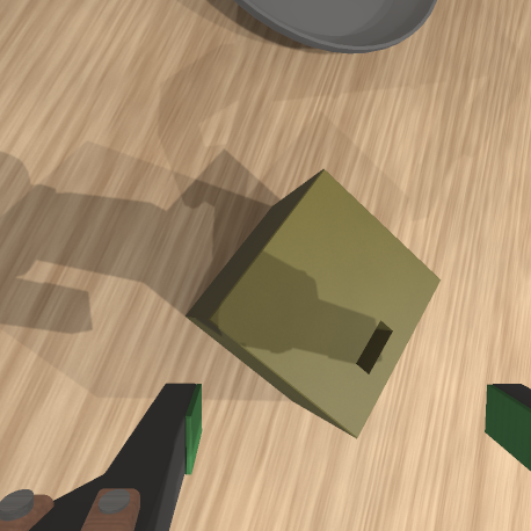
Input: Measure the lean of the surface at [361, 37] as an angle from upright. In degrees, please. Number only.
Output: 66
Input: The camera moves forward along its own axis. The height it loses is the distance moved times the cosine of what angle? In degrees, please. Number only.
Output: 22
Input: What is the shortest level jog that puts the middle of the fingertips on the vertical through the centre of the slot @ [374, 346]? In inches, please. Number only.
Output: 1.3
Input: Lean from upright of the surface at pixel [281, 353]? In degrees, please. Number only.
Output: 90
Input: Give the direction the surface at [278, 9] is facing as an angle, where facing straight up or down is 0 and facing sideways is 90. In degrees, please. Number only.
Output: 0
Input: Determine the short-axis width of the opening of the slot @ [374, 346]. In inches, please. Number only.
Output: 0.3
